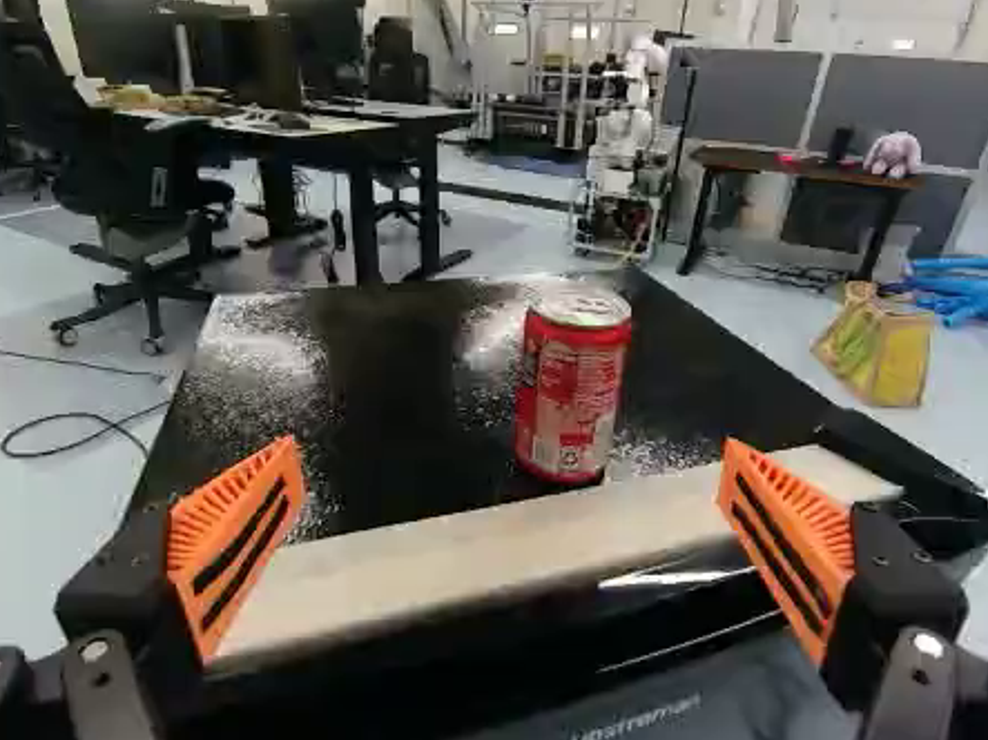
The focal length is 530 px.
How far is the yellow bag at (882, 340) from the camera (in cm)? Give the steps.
Physical span ≈ 37.8 cm
Edges: (855, 395), (902, 301)
Apparent span = √((902 - 855)² + (395 - 301)²) = 105 px
Depth = focal length · physical span / apparent span = 530 · 37.8 / 105 = 190.8 cm
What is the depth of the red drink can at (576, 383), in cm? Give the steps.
Physical span ≈ 5.5 cm
Edges: (518, 377), (620, 389)
Apparent span = √((620 - 518)² + (389 - 377)²) = 103 px
Depth = focal length · physical span / apparent span = 530 · 5.5 / 103 = 28.3 cm
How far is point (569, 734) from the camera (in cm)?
24.5
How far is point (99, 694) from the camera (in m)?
0.095
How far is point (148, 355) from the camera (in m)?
1.902
